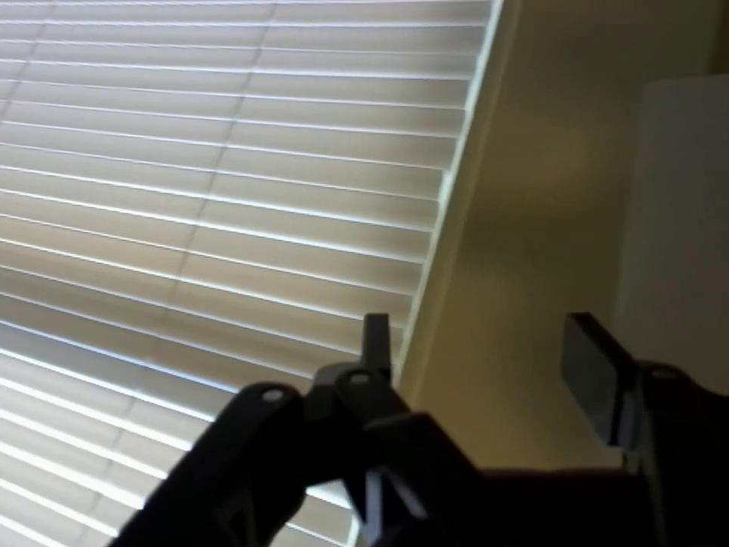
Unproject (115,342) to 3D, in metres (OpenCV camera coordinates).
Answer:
(-0.162, 0.045, 0.368)

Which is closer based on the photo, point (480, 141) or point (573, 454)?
point (573, 454)

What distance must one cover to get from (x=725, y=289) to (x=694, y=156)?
0.06 meters

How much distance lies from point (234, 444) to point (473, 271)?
7.64 inches

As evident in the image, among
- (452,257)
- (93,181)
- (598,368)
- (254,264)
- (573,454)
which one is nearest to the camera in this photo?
(598,368)

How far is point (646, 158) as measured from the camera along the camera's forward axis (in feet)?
0.85

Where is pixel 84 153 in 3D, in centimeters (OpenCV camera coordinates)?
(-21.6, -9.3, 43.8)

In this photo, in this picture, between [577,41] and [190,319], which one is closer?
[577,41]

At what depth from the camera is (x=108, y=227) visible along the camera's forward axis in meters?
0.40

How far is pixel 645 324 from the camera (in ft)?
0.77

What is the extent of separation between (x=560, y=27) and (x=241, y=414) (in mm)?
282

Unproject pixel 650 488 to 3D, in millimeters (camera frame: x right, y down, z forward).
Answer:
(46, 35, 88)

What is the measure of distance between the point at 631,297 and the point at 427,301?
0.10 metres

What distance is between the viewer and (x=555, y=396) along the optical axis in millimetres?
243

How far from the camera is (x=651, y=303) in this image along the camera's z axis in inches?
9.31

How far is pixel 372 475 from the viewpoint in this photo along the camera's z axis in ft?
0.33

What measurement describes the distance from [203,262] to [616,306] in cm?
24.9

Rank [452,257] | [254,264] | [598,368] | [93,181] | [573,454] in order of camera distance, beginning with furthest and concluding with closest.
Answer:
1. [93,181]
2. [254,264]
3. [452,257]
4. [573,454]
5. [598,368]

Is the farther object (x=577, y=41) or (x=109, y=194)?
(x=109, y=194)

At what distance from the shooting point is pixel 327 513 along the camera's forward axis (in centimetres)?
28.4

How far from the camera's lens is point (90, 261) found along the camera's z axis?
1.309 ft

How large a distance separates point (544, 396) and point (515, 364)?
0.02m

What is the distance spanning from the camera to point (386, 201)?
1.095ft
